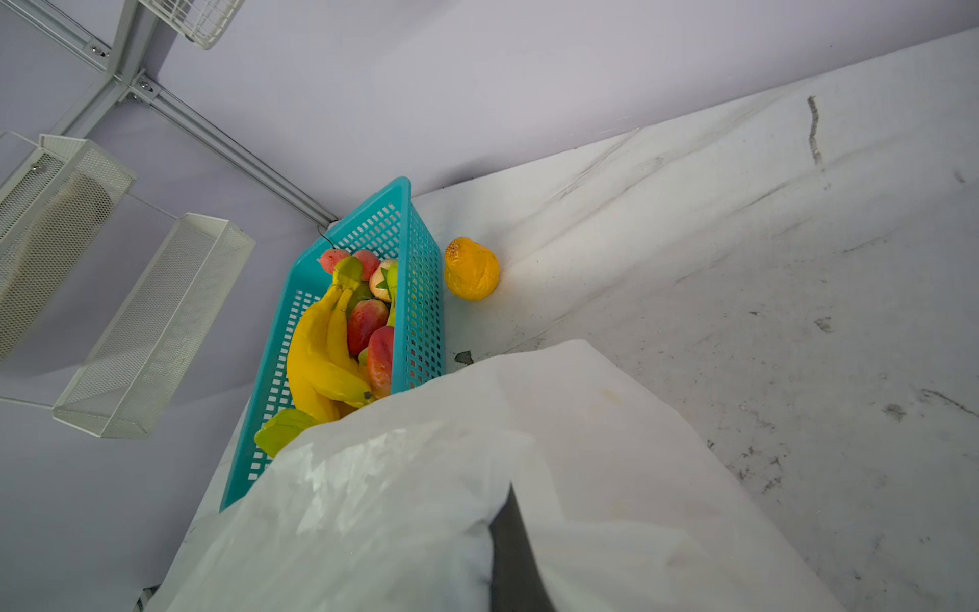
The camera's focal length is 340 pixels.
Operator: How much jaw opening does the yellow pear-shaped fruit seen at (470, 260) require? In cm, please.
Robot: About 6.3cm, judging by the image.
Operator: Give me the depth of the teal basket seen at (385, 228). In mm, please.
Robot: About 493mm.
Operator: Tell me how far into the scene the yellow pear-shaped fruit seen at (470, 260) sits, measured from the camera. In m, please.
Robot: 0.367m, roughly.
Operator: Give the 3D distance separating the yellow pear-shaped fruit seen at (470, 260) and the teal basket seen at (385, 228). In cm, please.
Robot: About 18.7cm.
